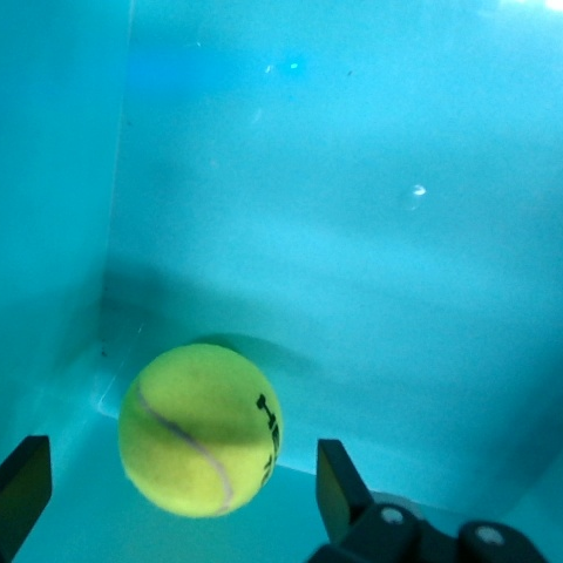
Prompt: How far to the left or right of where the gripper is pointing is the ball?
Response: Right by 0.4 cm

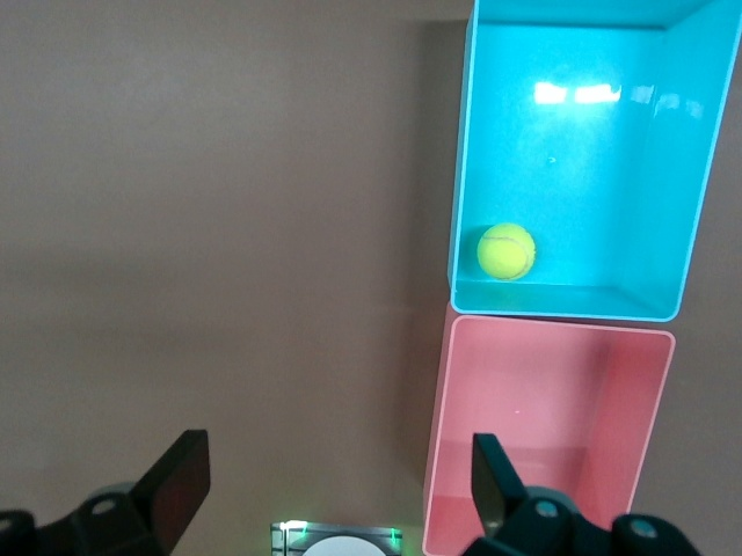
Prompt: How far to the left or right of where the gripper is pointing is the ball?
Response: Right by 16.0 cm

